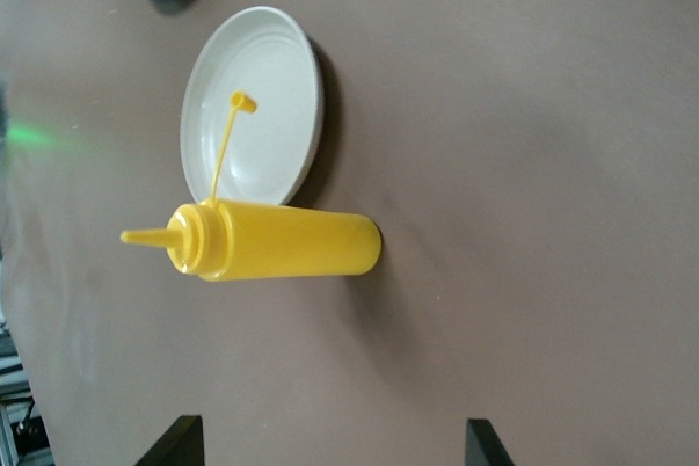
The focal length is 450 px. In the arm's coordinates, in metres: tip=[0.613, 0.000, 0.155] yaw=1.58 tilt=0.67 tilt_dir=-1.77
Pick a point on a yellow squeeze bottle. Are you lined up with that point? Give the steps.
Yellow squeeze bottle: at (215, 239)
Going straight down, the gripper lands at: (500, 357)
Gap right in the picture ≈ -0.101 m
Gap up in the picture ≈ 0.075 m
Picture right, in the arm's axes = (cos(yaw), sin(yaw)) = (cos(1.58), sin(1.58)) = (-0.009, 1.000)
Picture up, in the arm's axes = (-sin(yaw), cos(yaw)) = (-1.000, -0.009)
Move = gap right × picture right + gap up × picture up = -0.101 × (-0.009, 1.000) + 0.075 × (-1.000, -0.009) = (-0.074, -0.102) m
Target = tip + move = (0.613, 0.000) + (-0.074, -0.102) = (0.539, -0.102) m
Distance to move = √((-0.074)² + (-0.102)²) = 0.126 m
Lined up (within 0.02 m)? 0.126 ≥ 0.02, so no
